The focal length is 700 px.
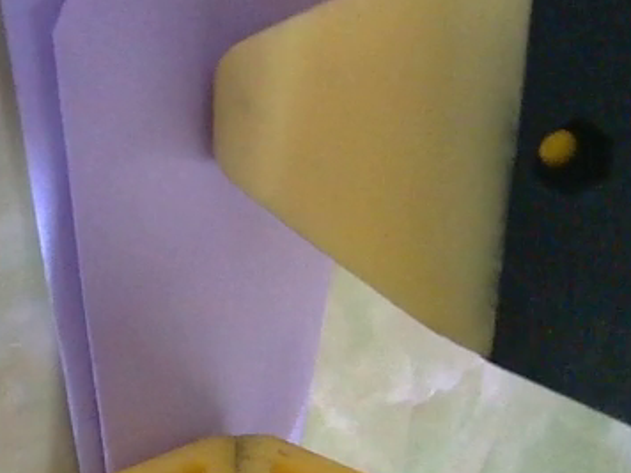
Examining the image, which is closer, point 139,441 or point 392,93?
point 392,93

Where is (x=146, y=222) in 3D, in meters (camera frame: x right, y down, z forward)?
(-0.020, -0.002, 0.079)

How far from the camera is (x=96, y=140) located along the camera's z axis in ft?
0.239

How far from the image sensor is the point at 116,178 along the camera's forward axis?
7.5cm

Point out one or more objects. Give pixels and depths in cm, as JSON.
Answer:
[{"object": "folded lilac paper", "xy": [167, 215], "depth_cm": 8.1}]

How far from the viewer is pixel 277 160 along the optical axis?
7.5 centimetres

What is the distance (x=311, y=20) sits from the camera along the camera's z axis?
6.7cm

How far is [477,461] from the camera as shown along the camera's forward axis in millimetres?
148

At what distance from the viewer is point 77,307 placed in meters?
0.075

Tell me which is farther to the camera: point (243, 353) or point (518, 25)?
point (243, 353)

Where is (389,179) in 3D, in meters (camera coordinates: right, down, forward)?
(0.006, -0.005, 0.064)

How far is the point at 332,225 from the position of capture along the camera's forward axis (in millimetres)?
70

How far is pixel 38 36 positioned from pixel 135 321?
0.112 feet

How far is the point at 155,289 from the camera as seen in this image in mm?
82

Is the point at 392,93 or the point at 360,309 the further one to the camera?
the point at 360,309

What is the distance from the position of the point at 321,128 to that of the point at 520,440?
0.115 m

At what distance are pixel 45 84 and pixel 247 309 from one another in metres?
0.040

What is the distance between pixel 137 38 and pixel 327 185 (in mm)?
27
